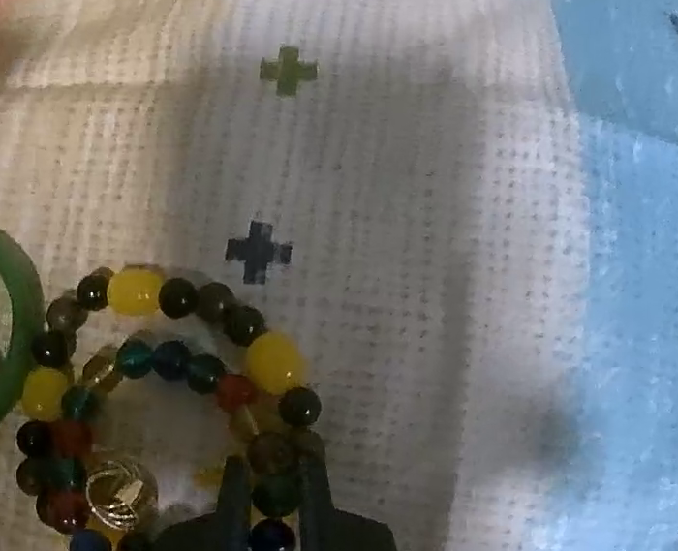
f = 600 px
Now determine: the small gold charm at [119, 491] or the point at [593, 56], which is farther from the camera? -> point at [593, 56]
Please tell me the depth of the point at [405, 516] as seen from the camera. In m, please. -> 0.127
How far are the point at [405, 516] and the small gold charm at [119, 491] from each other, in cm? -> 6.7
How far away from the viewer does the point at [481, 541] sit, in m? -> 0.125
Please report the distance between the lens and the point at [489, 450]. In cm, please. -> 13.2
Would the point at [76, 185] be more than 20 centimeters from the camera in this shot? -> No
